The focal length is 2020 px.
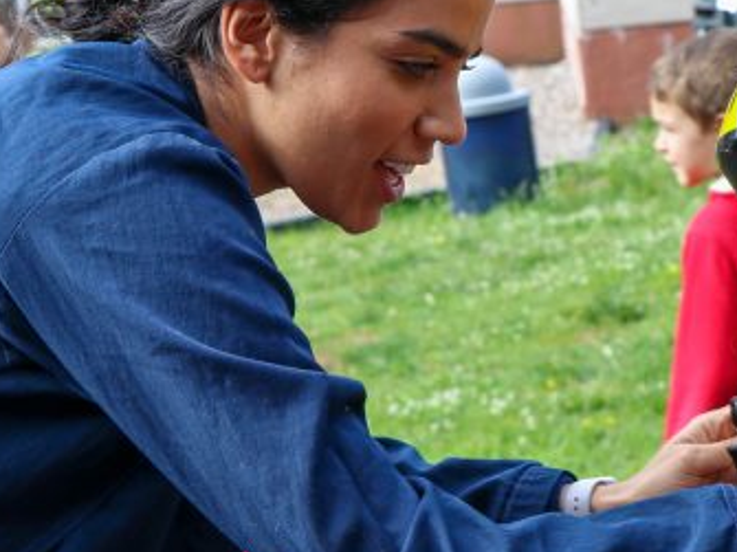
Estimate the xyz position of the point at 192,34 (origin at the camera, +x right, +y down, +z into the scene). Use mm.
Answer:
(-192, -265, 2255)

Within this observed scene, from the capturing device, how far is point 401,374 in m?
10.1

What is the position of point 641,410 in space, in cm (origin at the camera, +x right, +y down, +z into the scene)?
(114, 56, 842)

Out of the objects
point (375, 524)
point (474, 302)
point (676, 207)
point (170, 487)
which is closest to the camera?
point (375, 524)

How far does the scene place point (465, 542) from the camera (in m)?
1.84

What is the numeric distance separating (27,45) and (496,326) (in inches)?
327

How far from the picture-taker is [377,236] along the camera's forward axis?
49.1 ft

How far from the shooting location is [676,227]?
13.0m

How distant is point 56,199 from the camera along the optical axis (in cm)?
196

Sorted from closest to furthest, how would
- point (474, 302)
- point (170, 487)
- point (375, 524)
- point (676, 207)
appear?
point (375, 524), point (170, 487), point (474, 302), point (676, 207)

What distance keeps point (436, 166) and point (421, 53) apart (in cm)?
1591

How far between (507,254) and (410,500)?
37.0ft

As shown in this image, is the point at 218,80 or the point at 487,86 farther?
the point at 487,86

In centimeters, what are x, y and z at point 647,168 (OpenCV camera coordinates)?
(212, -82, 1531)

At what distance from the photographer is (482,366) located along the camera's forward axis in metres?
9.91

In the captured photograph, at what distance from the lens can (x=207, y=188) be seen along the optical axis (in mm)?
1962

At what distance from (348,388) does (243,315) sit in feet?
0.39

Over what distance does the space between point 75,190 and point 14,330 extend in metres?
0.18

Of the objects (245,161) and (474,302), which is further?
(474,302)

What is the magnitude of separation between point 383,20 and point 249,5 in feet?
0.47

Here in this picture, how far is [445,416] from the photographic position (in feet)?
29.1

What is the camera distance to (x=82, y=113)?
2059mm

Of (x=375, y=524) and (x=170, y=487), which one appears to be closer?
(x=375, y=524)
